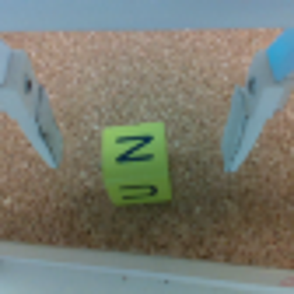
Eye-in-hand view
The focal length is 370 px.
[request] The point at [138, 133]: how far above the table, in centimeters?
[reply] 3.4 centimeters
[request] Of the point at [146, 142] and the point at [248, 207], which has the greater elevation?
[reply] the point at [146, 142]
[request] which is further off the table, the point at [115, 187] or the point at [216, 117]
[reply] the point at [115, 187]
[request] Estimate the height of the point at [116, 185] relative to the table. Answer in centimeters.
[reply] 2.7 centimeters
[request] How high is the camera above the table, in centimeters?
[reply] 20.5 centimeters
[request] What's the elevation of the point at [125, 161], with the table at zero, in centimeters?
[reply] 3.4 centimeters
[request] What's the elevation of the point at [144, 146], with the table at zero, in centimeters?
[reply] 3.4 centimeters
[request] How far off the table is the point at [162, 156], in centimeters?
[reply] 3.4 centimeters
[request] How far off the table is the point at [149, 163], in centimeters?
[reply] 3.3 centimeters
